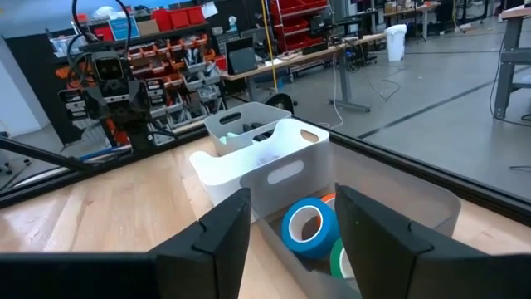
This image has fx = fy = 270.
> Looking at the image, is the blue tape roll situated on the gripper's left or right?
right
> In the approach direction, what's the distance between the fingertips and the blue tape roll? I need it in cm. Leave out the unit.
12.2
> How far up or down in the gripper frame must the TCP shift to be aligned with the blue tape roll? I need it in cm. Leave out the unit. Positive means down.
13.0
